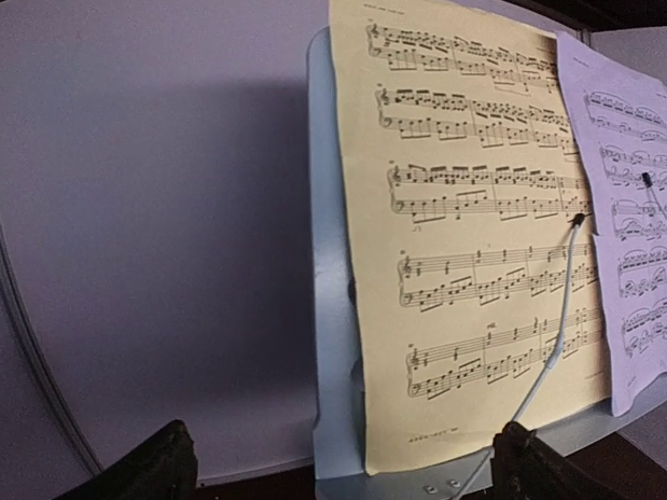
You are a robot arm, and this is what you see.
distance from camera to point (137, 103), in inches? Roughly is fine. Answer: Relative to the camera, point (137, 103) sits at a depth of 17 inches.
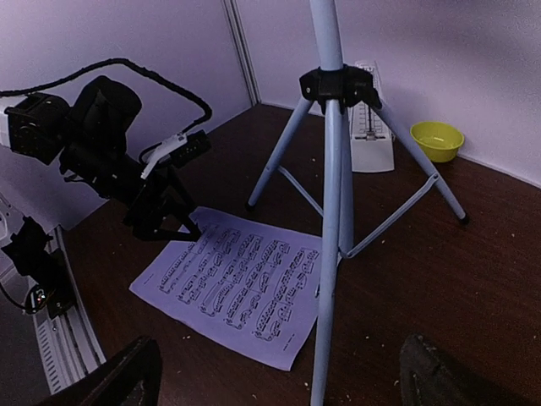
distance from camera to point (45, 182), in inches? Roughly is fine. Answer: Relative to the camera, point (45, 182) sits at a depth of 22 inches.
